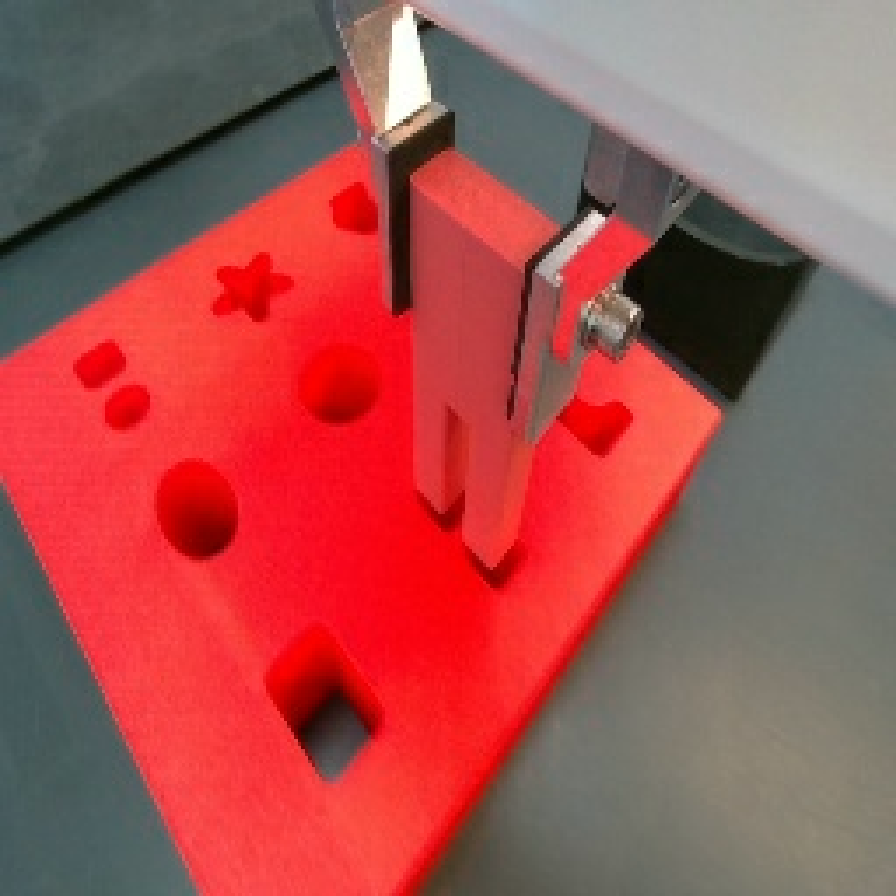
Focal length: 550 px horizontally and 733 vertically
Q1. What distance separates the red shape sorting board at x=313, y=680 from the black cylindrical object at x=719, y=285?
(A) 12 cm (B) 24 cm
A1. B

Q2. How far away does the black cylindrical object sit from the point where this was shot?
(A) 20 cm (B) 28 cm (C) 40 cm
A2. B

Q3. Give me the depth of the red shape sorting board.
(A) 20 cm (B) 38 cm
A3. A

